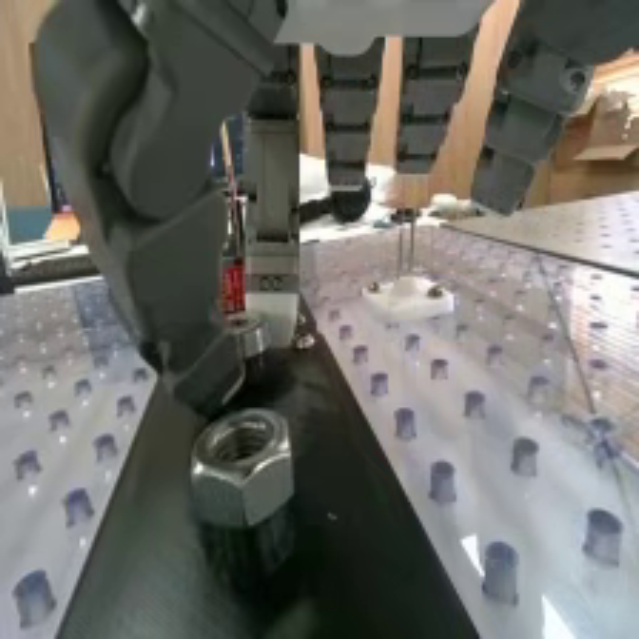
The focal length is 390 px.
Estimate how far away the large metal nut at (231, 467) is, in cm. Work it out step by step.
Real size ≈ 1.8 cm
Edge pixels: (192, 467), (292, 467)
Size in the image = 292 - 192 = 100 px
Depth = focal length × real size / size in the image = 390 × 1.8 / 100 = 7.0 cm
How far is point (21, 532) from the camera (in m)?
0.102
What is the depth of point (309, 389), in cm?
13.2
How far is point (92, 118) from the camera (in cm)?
6.2
